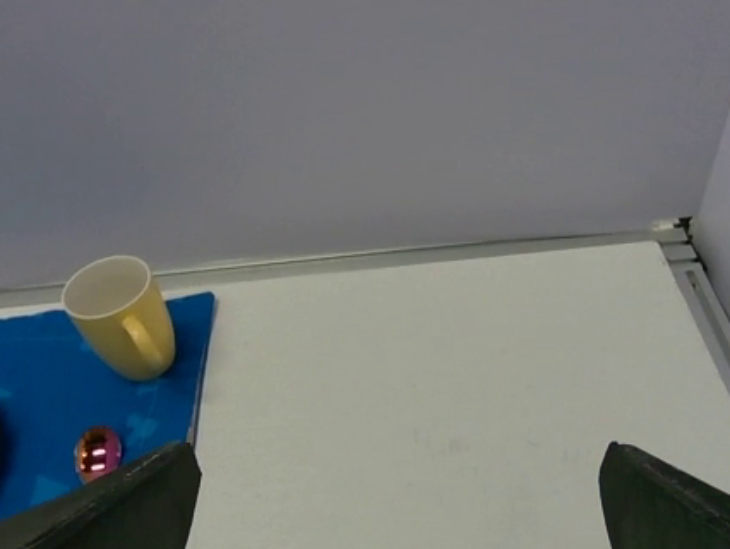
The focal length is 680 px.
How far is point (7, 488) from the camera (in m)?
0.577
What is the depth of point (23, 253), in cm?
72.6
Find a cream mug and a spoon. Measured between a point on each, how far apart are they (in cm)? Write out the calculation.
Cream mug: at (112, 299), depth ≈ 62.0 cm
Spoon: at (100, 445), depth ≈ 57.8 cm
Offset across the image ≈ 12.9 cm
Depth offset = 62.0 − 57.8 = 4.2 cm
Straight-line distance = √(offset across the image² + depth offset²) = √(12.9² + 4.2²) = 13.6 cm
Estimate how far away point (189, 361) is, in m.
0.659
